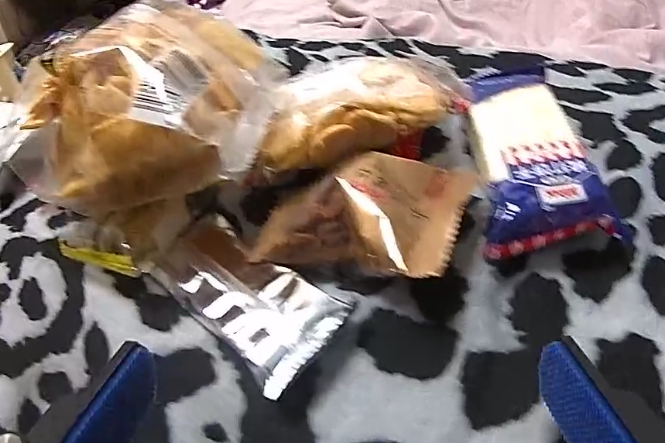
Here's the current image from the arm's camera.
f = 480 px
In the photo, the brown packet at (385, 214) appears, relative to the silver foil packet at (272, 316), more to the right.
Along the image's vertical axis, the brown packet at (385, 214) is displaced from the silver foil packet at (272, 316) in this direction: up.
